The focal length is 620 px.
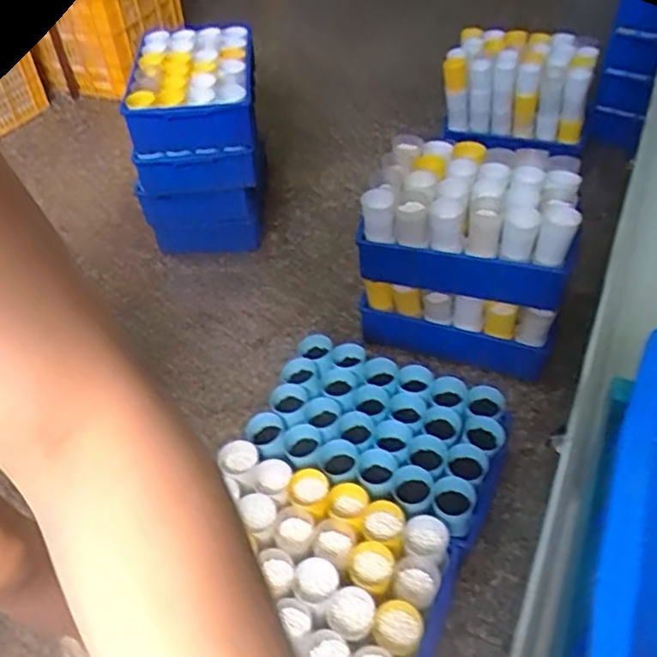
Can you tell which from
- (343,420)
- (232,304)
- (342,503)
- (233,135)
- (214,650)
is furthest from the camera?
(232,304)

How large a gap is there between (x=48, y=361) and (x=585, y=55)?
1.574 meters

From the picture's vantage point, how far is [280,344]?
1.319m

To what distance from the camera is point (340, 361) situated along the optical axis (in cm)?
110.2

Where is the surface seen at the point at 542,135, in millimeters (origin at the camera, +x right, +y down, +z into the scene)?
(541, -489, 1560)

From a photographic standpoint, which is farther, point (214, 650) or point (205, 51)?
point (205, 51)

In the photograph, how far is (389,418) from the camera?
1.018 meters

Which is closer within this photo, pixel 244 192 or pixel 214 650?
pixel 214 650

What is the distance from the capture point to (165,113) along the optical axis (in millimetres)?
1265

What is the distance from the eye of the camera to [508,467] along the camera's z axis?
3.620ft

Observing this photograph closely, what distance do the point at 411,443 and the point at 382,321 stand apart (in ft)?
1.155

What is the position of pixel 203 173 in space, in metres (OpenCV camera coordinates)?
(-0.266, -0.330, 1.316)

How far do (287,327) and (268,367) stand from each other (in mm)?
126

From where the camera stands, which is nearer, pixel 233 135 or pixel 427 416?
pixel 427 416

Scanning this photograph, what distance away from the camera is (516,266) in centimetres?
107.7

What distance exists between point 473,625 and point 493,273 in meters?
0.582

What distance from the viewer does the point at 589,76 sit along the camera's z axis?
131.7 centimetres

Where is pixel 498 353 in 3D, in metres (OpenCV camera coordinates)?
(0.334, 0.050, 1.211)

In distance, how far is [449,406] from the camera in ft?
3.294

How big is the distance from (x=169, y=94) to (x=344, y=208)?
21.21 inches

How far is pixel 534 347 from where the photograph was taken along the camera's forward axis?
1.169 meters

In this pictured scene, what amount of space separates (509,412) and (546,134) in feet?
2.519

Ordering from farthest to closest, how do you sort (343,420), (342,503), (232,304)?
(232,304), (343,420), (342,503)
